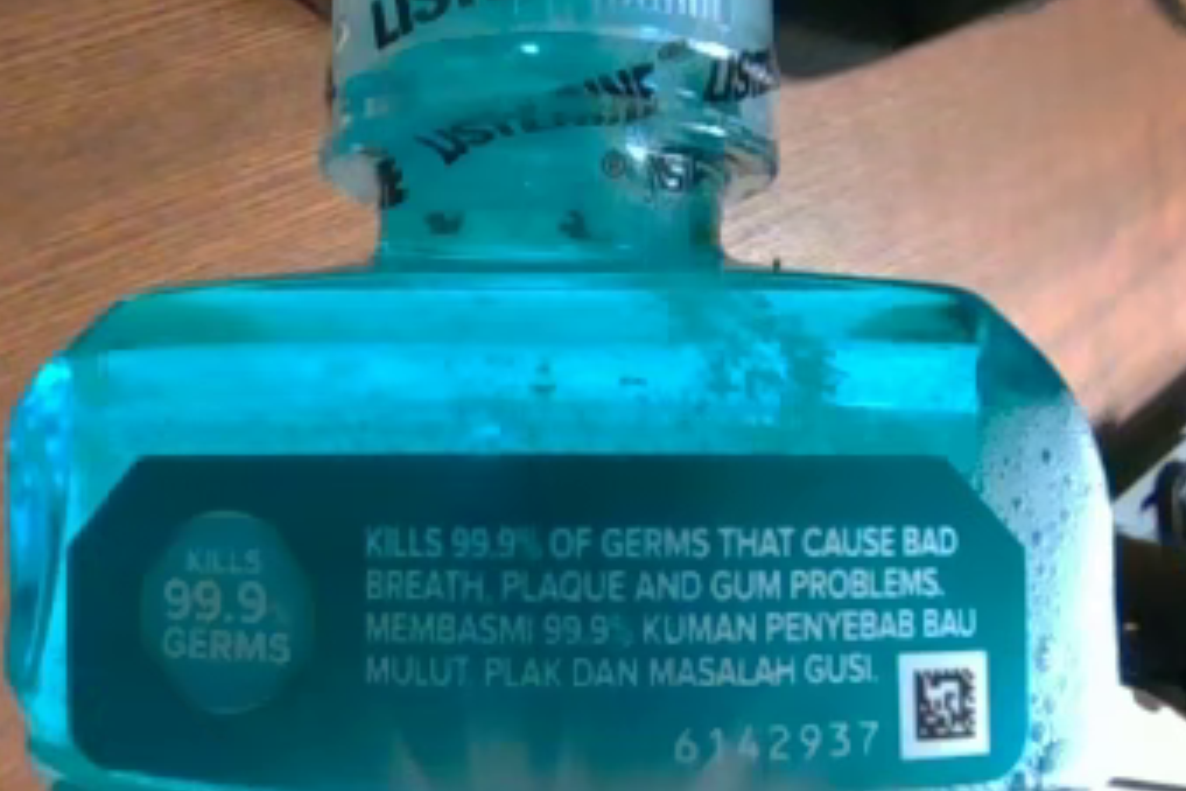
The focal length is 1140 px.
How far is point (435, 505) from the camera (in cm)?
6.5
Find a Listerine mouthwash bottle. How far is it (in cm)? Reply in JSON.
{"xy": [568, 642], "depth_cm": 6.4}
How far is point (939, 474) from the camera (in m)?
0.067
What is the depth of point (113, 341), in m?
0.071
